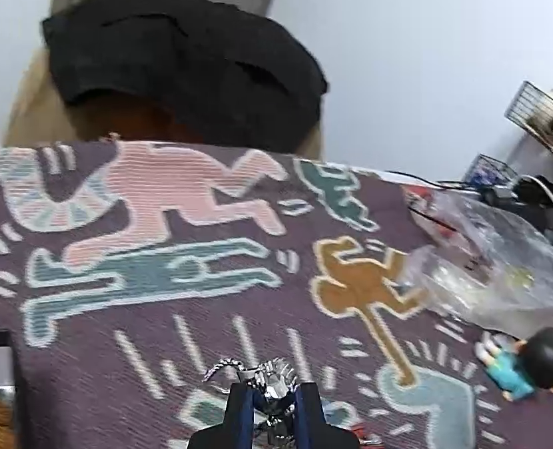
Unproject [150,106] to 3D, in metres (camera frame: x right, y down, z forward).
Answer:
(-0.187, -0.182, 0.583)

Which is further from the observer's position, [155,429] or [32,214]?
[32,214]

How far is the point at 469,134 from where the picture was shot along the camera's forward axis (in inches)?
37.45

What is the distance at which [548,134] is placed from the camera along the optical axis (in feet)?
2.222

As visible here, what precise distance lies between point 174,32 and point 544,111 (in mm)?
693

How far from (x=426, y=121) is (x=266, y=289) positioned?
885 mm

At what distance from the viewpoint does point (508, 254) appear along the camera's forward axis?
469 millimetres

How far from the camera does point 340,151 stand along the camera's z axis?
1.336 m

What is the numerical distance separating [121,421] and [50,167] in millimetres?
261

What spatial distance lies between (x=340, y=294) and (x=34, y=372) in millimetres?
280

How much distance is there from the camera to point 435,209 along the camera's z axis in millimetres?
492

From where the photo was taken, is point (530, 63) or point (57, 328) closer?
point (57, 328)

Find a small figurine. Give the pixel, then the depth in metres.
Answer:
[526,366], 0.337 metres

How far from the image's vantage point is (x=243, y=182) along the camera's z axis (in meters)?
0.467

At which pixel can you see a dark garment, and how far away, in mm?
[187,58], 593 mm

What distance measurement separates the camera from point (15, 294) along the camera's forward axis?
259 millimetres

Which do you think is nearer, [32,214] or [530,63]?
[32,214]

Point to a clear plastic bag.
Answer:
(500, 264)

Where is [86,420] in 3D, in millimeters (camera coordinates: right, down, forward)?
(-117, 116, 210)

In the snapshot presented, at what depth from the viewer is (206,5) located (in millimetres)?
627
